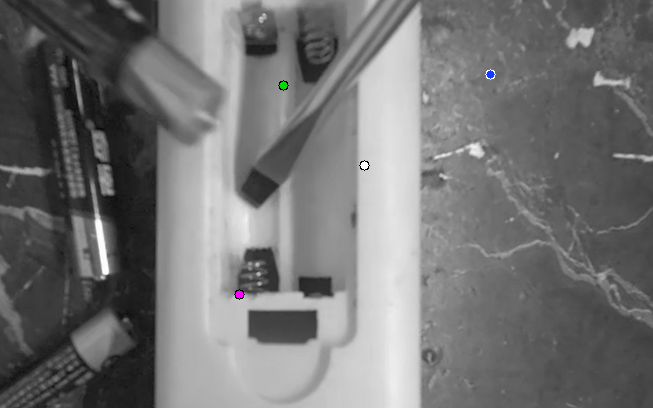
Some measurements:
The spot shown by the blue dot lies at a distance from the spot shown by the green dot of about 64 millimeters.
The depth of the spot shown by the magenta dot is 83 millimeters.
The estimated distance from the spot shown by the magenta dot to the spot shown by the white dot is 30 millimeters.
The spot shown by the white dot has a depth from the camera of 85 millimeters.
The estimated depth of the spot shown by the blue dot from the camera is 133 millimeters.
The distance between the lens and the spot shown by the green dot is 94 millimeters.
